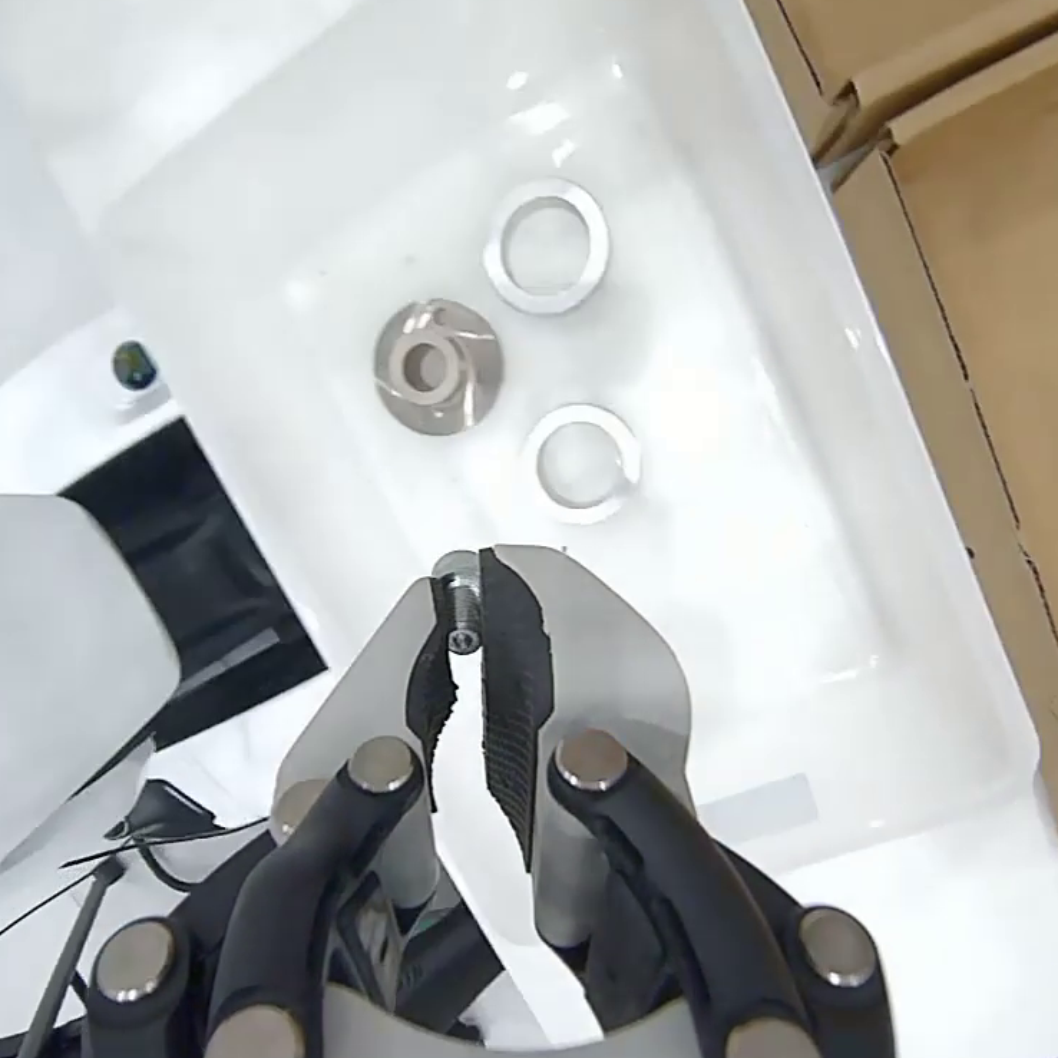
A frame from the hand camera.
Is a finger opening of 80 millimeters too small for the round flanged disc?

Nope.

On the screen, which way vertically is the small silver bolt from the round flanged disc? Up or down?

Down.

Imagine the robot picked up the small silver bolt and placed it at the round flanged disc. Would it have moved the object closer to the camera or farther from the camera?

Farther.

